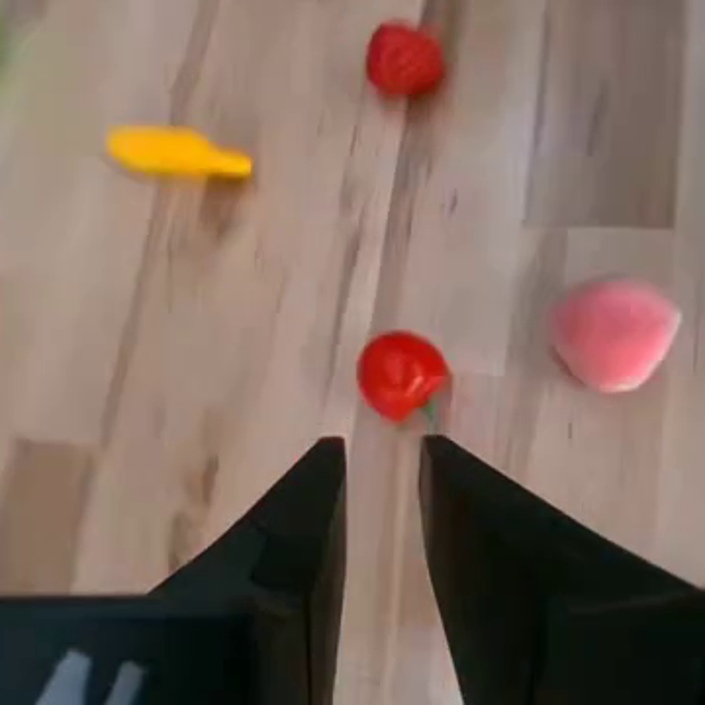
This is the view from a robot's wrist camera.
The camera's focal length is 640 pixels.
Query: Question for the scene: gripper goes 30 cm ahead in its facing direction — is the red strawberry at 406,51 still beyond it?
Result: No.
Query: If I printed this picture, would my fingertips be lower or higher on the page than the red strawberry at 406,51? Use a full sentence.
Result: The fingertips are lower in the picture.
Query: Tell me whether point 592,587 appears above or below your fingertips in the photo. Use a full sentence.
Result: Point 592,587 appears below the fingertips in the photo.
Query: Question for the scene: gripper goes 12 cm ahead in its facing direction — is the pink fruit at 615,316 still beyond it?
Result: No.
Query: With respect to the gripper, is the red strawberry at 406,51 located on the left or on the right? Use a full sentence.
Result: Aligning the TCP with the red strawberry at 406,51 requires a shift to the right.
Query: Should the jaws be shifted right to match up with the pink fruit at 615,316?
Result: Yes.
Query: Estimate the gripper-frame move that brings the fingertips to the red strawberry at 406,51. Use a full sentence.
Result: The fingertips will meet the red strawberry at 406,51 after a gripper-frame move of 1.4 cm to the right, 7.5 cm up and 13.6 cm forward.
